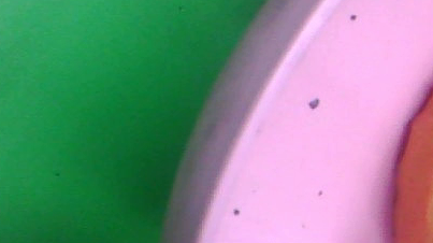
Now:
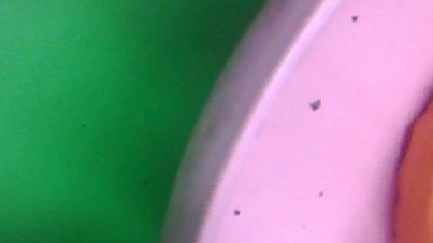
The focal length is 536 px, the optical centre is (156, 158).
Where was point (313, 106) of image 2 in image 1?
moved
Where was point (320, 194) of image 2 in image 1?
moved
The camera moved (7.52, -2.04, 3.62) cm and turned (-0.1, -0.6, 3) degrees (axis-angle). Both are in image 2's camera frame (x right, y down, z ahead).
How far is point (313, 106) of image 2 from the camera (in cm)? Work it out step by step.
In image 1: it moved, so can't triangulate
Depth by eye ~ 12.3 cm
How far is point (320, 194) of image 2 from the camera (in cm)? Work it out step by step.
In image 1: it moved, so can't triangulate
Depth by eye ~ 13.2 cm
